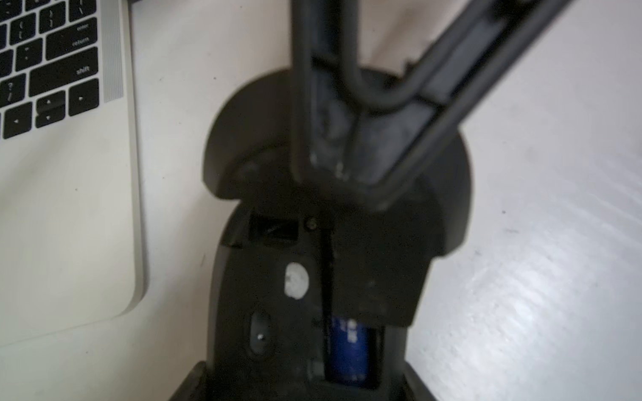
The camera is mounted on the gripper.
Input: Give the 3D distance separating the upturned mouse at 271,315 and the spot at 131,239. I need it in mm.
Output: roughly 84 millimetres
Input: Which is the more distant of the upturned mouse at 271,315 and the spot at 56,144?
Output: the spot at 56,144
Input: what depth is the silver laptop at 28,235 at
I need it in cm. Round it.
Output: roughly 12 centimetres
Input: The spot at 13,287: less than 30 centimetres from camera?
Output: yes
